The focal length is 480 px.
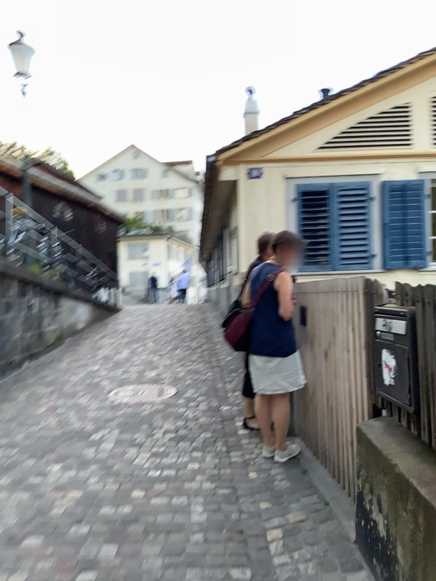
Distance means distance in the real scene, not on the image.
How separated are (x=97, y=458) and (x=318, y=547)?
67.5 inches

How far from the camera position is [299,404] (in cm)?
365

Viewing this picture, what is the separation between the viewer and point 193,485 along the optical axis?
2979mm

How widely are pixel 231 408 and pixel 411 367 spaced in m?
2.84

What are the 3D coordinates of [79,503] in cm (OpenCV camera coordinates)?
(-78, 125, 275)

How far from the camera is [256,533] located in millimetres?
2461

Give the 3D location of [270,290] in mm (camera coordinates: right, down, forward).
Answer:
(371, 44, 3373)

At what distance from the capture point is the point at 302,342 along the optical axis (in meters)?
3.40

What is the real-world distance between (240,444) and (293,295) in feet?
3.96

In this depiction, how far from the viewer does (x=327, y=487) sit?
279cm

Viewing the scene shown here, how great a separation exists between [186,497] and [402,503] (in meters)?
1.48

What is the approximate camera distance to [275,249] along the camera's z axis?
344cm

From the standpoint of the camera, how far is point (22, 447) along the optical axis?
3568 mm

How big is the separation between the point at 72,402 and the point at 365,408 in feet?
10.6

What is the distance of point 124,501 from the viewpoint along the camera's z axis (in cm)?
278

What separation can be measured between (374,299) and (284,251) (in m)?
1.35

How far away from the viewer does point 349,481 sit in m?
2.45

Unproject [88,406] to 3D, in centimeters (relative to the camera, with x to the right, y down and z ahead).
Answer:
(-120, 114, 453)
